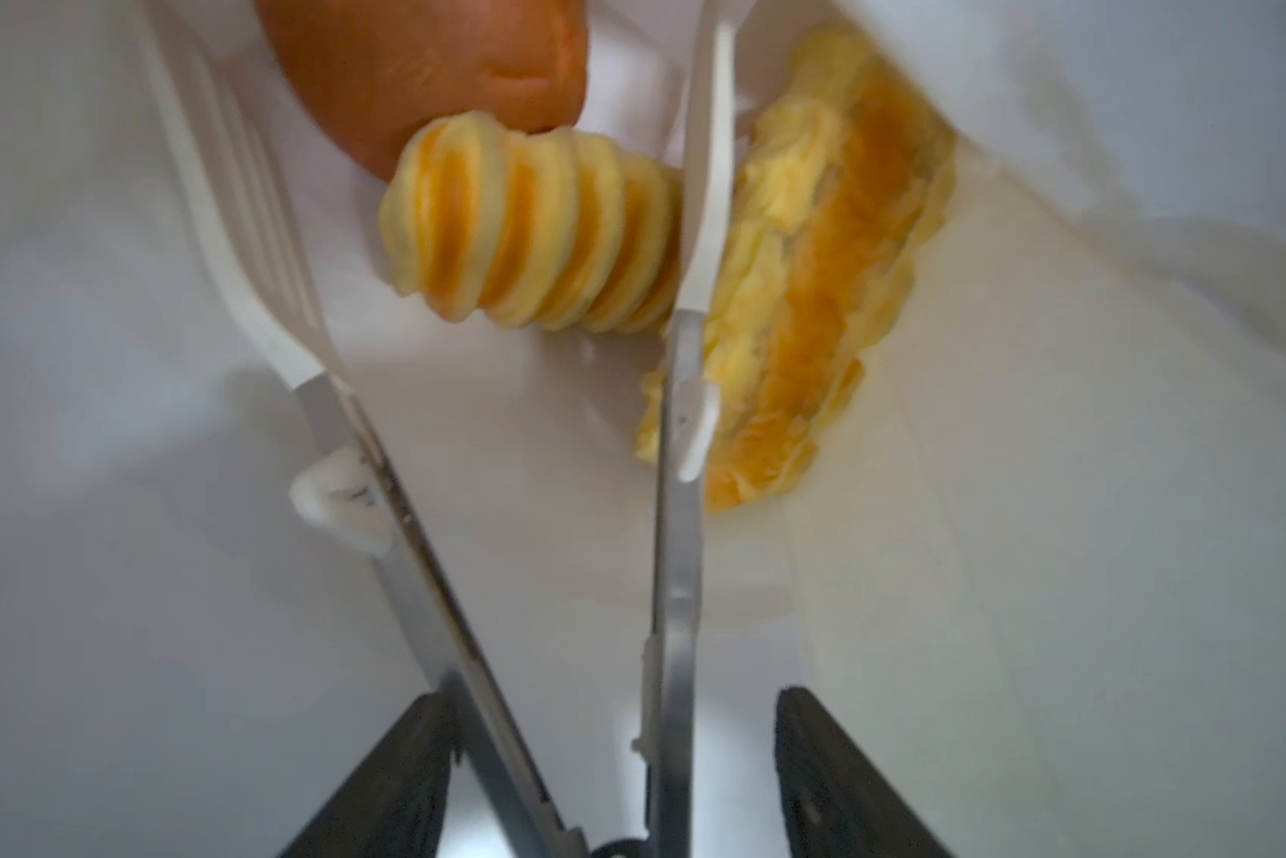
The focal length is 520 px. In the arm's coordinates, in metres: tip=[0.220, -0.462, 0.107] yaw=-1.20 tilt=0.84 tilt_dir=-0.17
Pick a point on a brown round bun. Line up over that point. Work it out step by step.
Brown round bun: pixel (433, 52)
Going straight down, the gripper lands at: (600, 728)
Offset right in the image: about -0.033 m
Offset up in the image: about 0.151 m
Image right, in the arm's axes = (cos(yaw), sin(yaw)) = (cos(-1.20), sin(-1.20)) = (0.362, -0.932)
Image up, in the arm's axes = (-sin(yaw), cos(yaw)) = (0.932, 0.362)
Move = offset right * image right + offset up * image up = -0.033 * (0.362, -0.932) + 0.151 * (0.932, 0.362) = (0.129, 0.085) m
Target = tip + move = (0.220, -0.462) + (0.129, 0.085) = (0.349, -0.377) m
Length of the move = sqrt(0.129^2 + 0.085^2) = 0.154 m
Lined up before the move (within 0.02 m)? 0.154 >= 0.02, so no
